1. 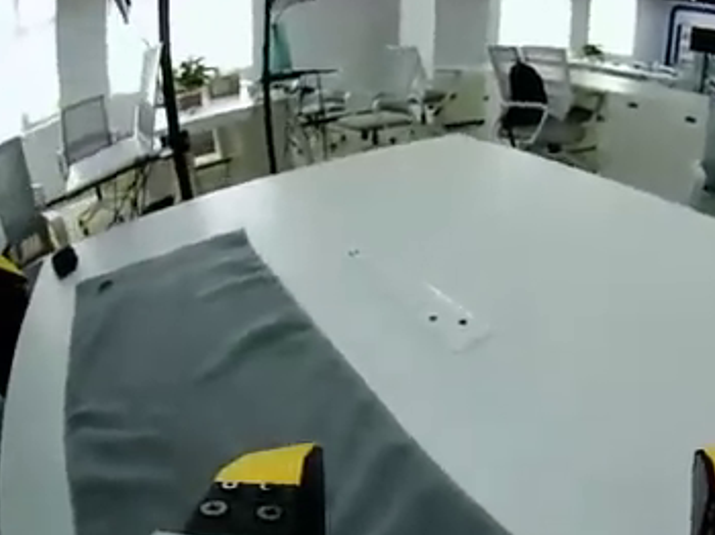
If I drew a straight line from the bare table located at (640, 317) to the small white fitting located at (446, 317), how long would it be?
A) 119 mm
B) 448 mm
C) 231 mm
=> C) 231 mm
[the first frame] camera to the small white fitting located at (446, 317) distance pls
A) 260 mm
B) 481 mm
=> B) 481 mm
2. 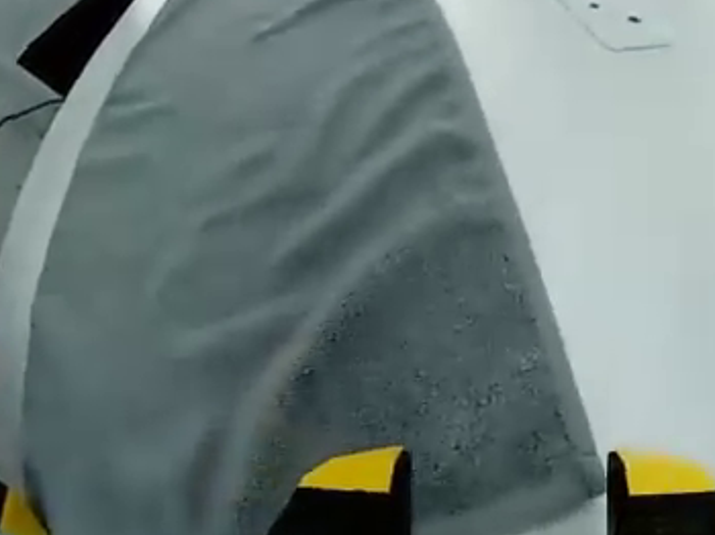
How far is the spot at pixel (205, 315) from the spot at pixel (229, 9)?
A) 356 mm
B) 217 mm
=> A) 356 mm
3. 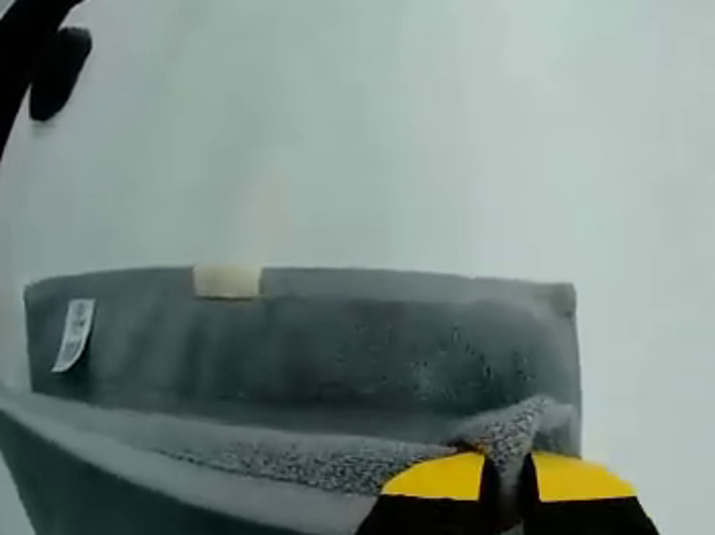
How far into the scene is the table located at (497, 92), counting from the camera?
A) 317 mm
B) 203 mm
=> B) 203 mm
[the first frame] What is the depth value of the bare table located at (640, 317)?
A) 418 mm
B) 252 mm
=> A) 418 mm
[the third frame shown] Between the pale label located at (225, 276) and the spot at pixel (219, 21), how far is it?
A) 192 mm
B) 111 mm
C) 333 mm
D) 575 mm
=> A) 192 mm
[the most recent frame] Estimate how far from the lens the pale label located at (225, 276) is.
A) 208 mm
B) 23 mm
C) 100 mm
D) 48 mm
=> A) 208 mm
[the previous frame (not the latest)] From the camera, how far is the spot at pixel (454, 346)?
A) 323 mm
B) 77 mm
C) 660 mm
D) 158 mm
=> D) 158 mm
